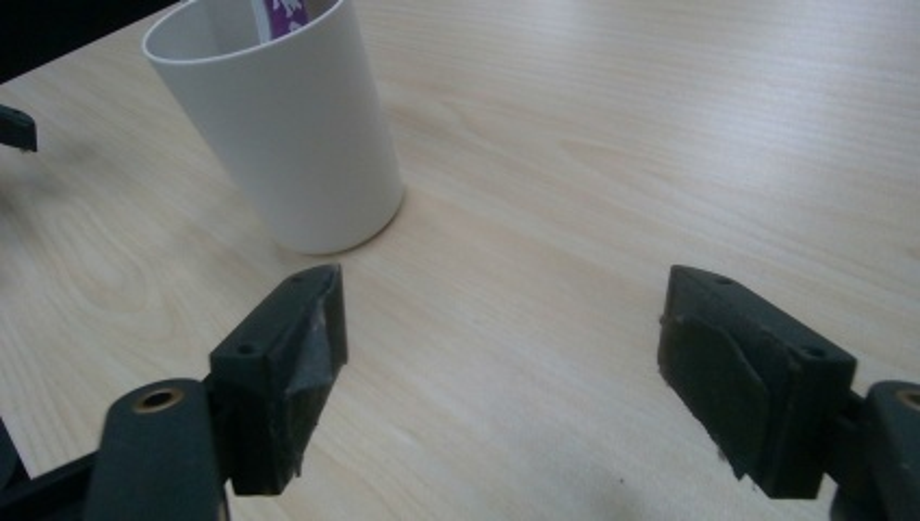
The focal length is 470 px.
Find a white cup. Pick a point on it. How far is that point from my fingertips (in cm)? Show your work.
Where the fingertips would meet: pixel (496, 287), depth ≈ 11.2 cm
White cup: pixel (276, 96), depth ≈ 15.6 cm
Forward = object depth − fingertip depth = 15.6 − 11.2 = 4.4 cm
Right of the fingertips ≈ -6.9 cm
Down from the fingertips ≈ -6.1 cm
Total distance = √(forward² + right² + down²) = √(4.4² + (-6.9)² + (-6.1)²) = 10.2 cm
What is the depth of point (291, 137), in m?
0.17
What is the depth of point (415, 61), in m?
0.33
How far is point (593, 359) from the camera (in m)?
0.17
